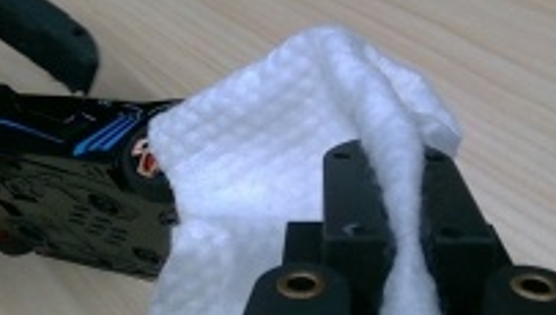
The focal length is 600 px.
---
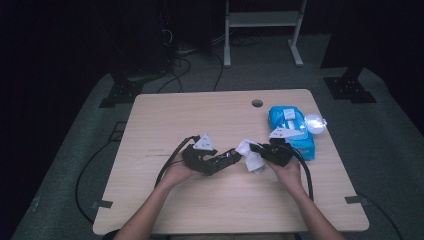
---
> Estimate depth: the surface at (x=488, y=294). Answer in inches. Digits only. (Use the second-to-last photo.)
2.6
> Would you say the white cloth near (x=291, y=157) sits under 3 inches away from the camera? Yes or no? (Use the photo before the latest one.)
no
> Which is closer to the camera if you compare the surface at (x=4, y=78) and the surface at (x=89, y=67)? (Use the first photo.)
surface at (x=89, y=67)
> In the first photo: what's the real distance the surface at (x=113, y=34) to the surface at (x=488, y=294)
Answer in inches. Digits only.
10.7
